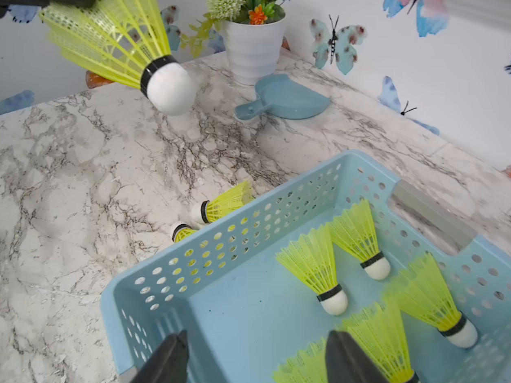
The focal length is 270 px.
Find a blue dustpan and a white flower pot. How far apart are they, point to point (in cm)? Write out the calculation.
Blue dustpan: pixel (292, 105), depth ~ 52.0 cm
White flower pot: pixel (252, 42), depth ~ 50.4 cm
Difference across the image ~ 13.0 cm
Depth difference = 52.0 - 50.4 = 1.6 cm
Total distance = sqrt(difference across the image**2 + depth difference**2) = sqrt(13.0**2 + 1.6**2) = 13.1 cm
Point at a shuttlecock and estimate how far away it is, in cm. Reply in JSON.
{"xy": [110, 37], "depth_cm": 12.6}
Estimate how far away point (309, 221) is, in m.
0.353
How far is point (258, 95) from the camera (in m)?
0.521
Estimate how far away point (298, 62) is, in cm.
65.8
